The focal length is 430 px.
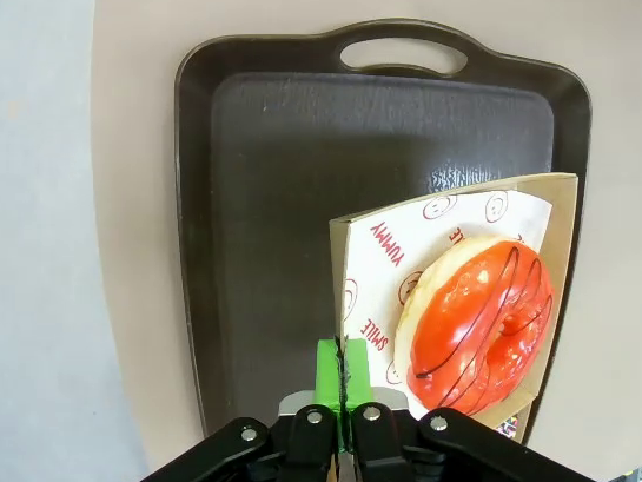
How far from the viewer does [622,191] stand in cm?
30.7

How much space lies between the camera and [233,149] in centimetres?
27.1

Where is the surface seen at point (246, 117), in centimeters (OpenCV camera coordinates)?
(-4.9, -8.0, 26.6)

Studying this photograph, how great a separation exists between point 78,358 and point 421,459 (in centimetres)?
48.5

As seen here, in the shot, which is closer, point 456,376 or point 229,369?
point 456,376

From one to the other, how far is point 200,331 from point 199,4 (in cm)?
22.5

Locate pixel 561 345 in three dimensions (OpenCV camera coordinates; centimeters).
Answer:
(22.1, 9.8, 34.3)

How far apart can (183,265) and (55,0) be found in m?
0.324

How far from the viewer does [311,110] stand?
269mm

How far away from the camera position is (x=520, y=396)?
21.4 cm

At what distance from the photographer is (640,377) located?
371mm

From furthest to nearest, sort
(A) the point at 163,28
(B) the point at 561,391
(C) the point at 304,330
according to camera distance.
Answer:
(B) the point at 561,391 > (C) the point at 304,330 > (A) the point at 163,28

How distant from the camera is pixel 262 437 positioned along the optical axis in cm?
9.6

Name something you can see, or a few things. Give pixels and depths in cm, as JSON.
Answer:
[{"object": "brown paper box", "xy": [368, 246], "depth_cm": 14.7}, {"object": "red-glazed donut", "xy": [480, 323], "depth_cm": 15.8}]

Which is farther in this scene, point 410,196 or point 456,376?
point 410,196

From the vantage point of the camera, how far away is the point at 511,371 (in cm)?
18.0

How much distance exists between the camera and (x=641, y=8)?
0.264m

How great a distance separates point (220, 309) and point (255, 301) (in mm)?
26
